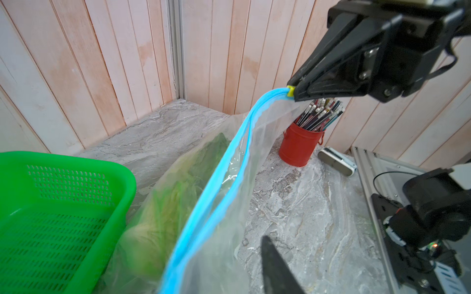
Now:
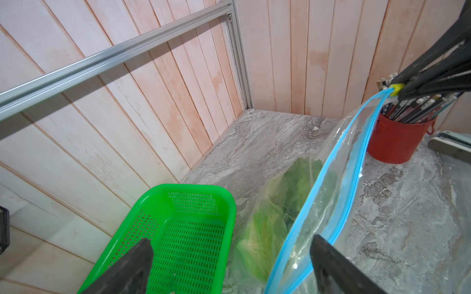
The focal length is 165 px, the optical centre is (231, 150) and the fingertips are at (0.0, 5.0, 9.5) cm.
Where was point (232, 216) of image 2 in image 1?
[123, 200]
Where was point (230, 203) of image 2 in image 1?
[128, 185]
